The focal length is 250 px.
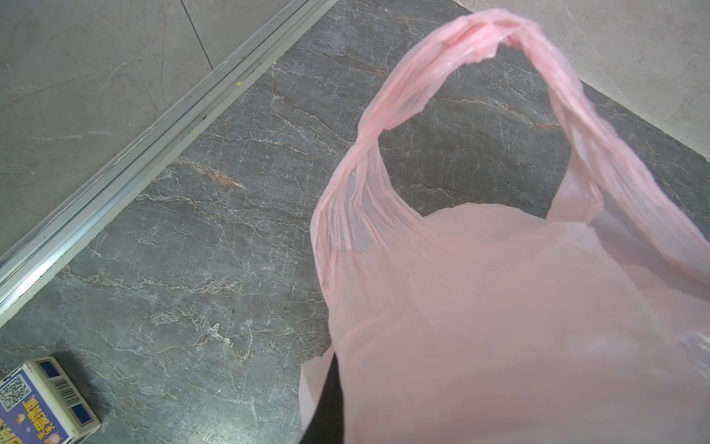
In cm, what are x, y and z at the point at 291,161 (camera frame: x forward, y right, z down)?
(25.0, -6.4, -4.7)

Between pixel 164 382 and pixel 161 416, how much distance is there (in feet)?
0.064

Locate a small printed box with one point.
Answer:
[41, 403]

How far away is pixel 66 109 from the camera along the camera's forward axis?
21.9 cm

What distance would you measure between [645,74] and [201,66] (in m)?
0.573

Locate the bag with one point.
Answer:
(499, 307)

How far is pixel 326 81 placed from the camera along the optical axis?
28.5 cm

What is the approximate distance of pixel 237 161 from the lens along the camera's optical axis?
0.795ft

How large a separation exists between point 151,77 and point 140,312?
22.4cm

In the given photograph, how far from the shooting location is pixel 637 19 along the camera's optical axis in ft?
0.967

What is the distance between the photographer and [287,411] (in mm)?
188

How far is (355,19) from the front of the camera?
0.321 metres

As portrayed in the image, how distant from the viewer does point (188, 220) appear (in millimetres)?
220

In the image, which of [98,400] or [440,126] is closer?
[98,400]

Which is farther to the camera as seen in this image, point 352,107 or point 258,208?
point 352,107

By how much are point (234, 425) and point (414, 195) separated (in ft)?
0.760

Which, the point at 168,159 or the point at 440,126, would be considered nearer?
the point at 168,159

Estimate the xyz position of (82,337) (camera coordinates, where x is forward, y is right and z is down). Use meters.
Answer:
(0.185, -0.203, 0.088)

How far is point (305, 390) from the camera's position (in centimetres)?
19.2
